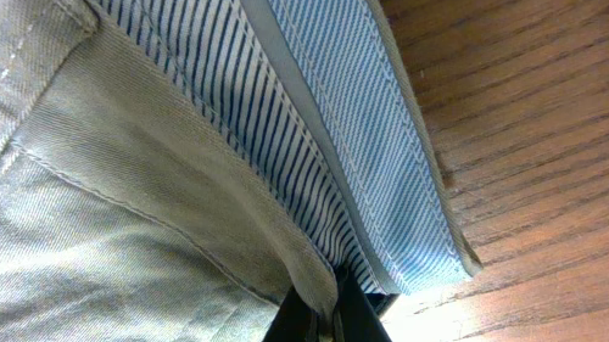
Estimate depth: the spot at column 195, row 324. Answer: Around 11.0 cm.
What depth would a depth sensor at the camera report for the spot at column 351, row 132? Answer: The spot at column 351, row 132 sits about 8.5 cm away.
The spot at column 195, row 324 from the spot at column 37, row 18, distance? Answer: I get 8.3 cm.
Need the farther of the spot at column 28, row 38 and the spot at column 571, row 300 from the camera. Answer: It would be the spot at column 571, row 300.
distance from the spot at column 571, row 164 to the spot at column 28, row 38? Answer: Estimated: 12.4 cm.
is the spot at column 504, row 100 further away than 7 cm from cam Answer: Yes.
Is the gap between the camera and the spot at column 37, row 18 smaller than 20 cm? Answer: Yes.
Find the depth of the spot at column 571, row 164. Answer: It's 9.0 cm away.
